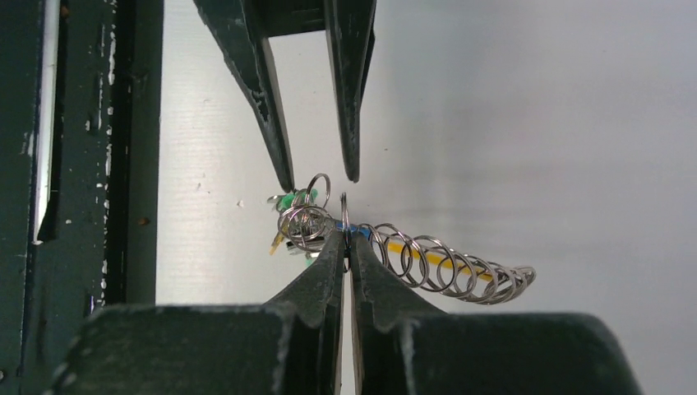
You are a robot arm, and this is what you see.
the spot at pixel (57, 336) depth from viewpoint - 11.3 inches
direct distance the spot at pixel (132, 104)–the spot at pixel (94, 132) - 1.7 inches
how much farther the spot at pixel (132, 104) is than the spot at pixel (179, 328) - 11.5 inches
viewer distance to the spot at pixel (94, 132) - 11.8 inches
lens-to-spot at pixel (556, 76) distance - 12.9 inches
